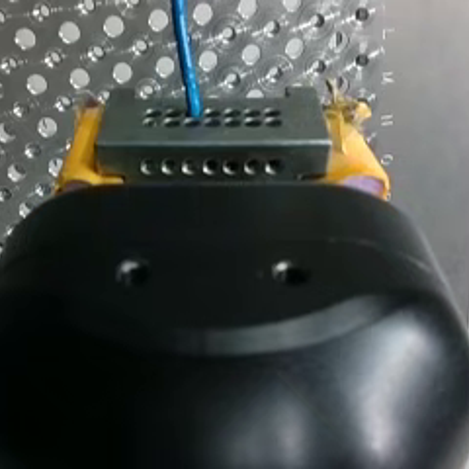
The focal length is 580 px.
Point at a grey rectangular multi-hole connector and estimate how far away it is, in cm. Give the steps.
Pixel: (256, 139)
Edge pixels: (98, 136), (327, 133)
Size in the image = sqrt((327 - 98)^2 + (136 - 133)^2) = 229 px
Physical size: about 4.9 cm
Depth = focal length * physical size / size in the image = 580 * 4.9 / 229 = 12.4 cm
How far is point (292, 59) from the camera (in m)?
0.274
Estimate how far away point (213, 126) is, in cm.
13.0
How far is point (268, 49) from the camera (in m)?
0.272
